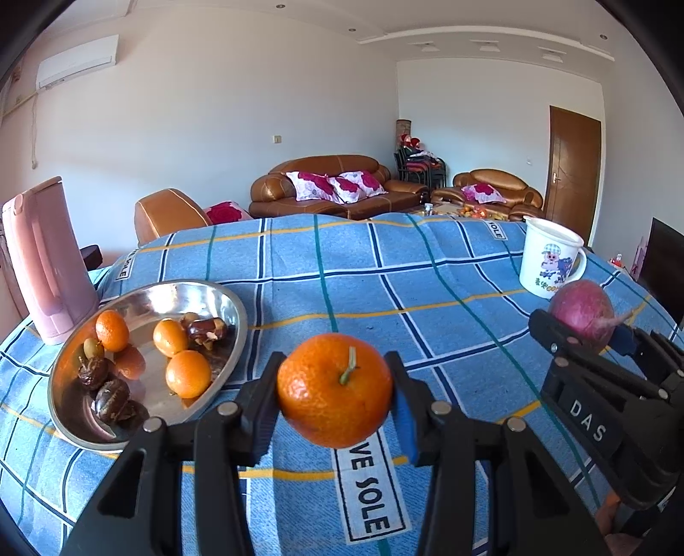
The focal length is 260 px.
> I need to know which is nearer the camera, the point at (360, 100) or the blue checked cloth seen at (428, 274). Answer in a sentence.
The blue checked cloth seen at (428, 274) is nearer the lens.
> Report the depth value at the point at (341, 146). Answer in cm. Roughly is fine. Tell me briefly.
Maybe 312cm.
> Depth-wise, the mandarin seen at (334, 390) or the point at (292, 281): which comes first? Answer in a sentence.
The mandarin seen at (334, 390) is nearer.
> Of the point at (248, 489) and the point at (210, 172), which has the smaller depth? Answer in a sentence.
That's the point at (248, 489).
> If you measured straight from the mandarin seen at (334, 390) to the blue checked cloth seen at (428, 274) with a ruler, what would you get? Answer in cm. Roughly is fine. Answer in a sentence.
It's about 29cm.
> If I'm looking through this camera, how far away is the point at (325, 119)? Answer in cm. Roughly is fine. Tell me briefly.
278cm from the camera.
